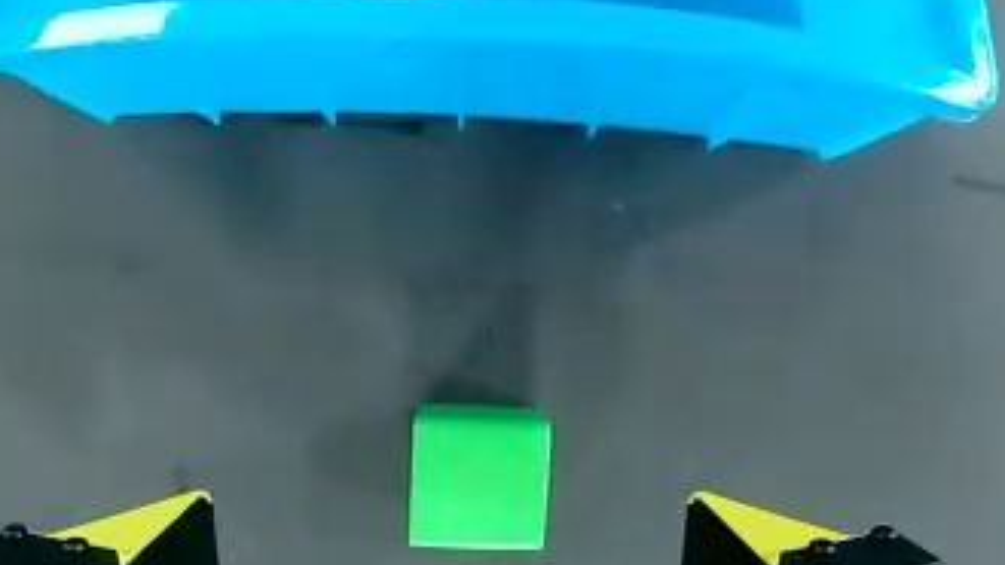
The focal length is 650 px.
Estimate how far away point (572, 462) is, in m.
0.16
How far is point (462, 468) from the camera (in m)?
0.14
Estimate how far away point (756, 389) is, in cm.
16.4
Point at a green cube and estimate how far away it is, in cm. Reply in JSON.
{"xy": [478, 453], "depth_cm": 13.5}
